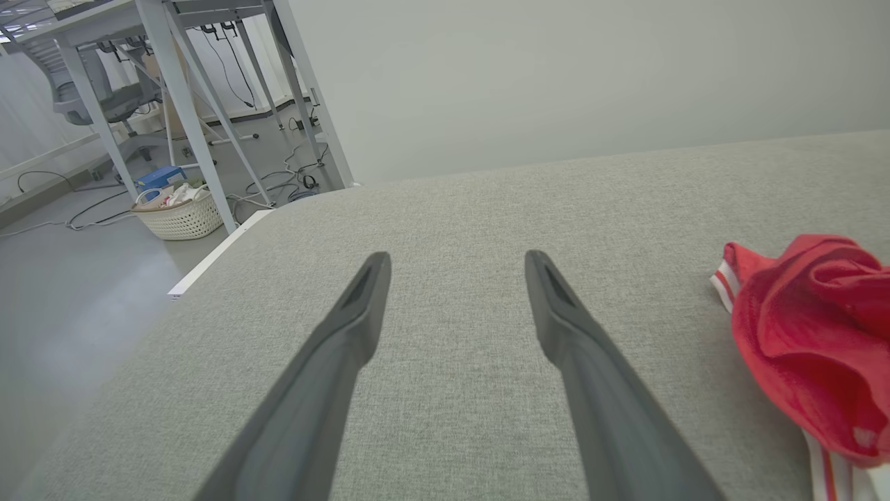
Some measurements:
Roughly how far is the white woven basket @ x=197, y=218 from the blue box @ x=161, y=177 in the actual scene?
Approximately 36.4 centimeters.

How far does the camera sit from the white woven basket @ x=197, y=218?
Approximately 123.3 centimeters.

